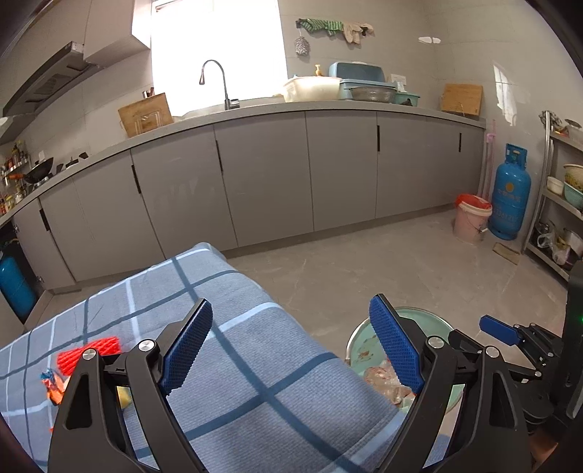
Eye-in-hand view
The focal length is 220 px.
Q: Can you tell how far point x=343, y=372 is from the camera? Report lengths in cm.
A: 19.2 centimetres.
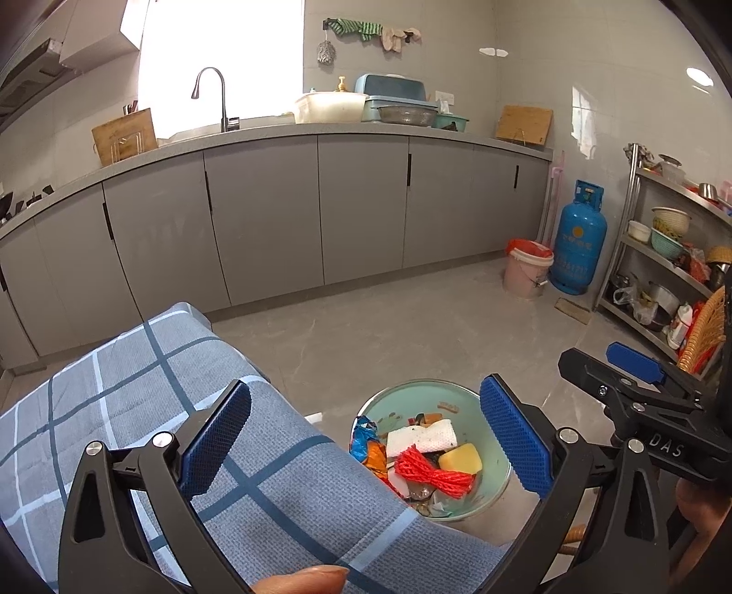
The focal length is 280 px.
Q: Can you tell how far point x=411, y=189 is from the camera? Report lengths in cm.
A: 119.9 centimetres.
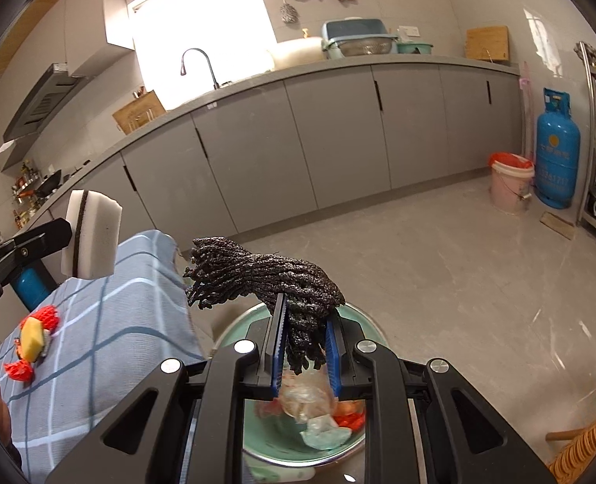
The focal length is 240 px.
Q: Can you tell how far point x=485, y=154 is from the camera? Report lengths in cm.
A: 110.6 centimetres.
